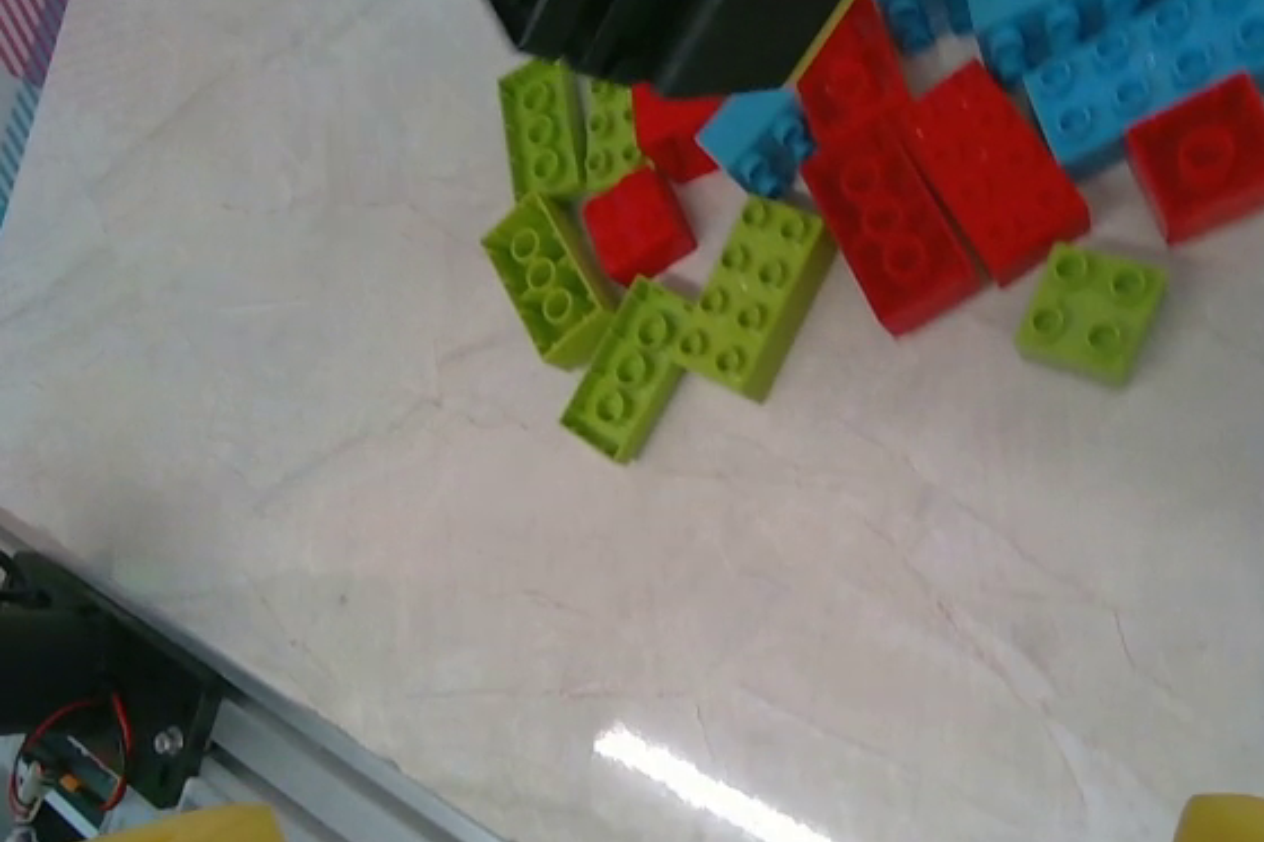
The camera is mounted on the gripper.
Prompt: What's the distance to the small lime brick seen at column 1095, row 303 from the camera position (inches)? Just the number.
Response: 9.8

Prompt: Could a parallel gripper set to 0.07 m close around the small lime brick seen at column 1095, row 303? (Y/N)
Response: Y

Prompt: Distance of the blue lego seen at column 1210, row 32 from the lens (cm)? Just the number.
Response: 24.3

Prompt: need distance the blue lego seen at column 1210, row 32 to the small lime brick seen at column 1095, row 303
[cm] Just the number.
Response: 8.0

